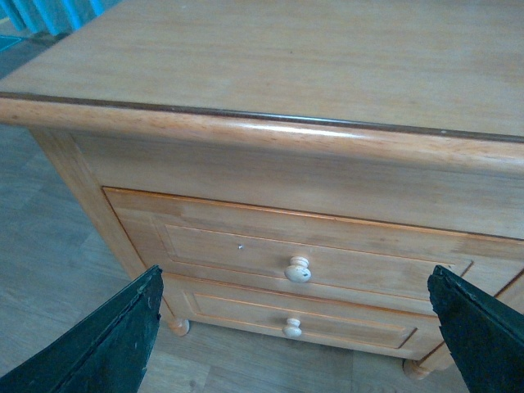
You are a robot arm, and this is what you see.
Relative to my fingers, the scuffed knob at [297, 272] is on my right.
The side offset from the fingertips to the drawer at [364, 262] works out to 9 cm right.
From where the picture was taken, the scuffed knob at [297, 272] is about 30 cm away.
In the pointing direction, the distance still to close between the jaws and the drawer at [364, 262] is 15 cm.
